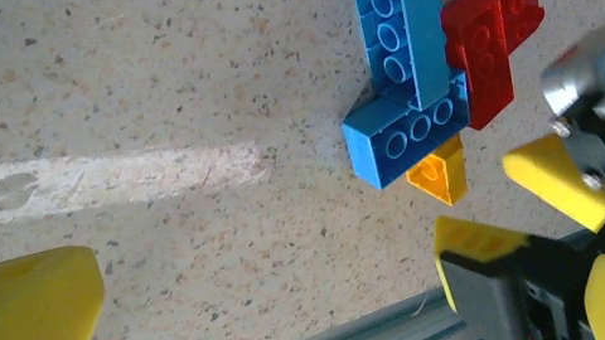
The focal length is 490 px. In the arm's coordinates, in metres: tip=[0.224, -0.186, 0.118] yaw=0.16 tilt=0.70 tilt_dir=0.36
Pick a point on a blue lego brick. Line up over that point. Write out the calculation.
Blue lego brick: at (398, 0)
Spot straight below the gripper: (148, 114)
Error right in the picture ~ 0.097 m
Error up in the picture ~ 0.034 m
Picture right, in the arm's axes = (cos(yaw), sin(yaw)) = (cos(0.16), sin(0.16)) = (0.987, 0.159)
Picture up, in the arm's axes = (-sin(yaw), cos(yaw)) = (-0.159, 0.987)
Move = error right * picture right + error up * picture up = 0.097 * (0.987, 0.159) + 0.034 * (-0.159, 0.987) = (0.090, 0.049) m
Target = tip + move = (0.224, -0.186) + (0.090, 0.049) = (0.314, -0.137) m
Length of the move = sqrt(0.090**2 + 0.049**2) = 0.102 m
Lined up before the move (within 0.02 m)? 0.102 >= 0.02, so no
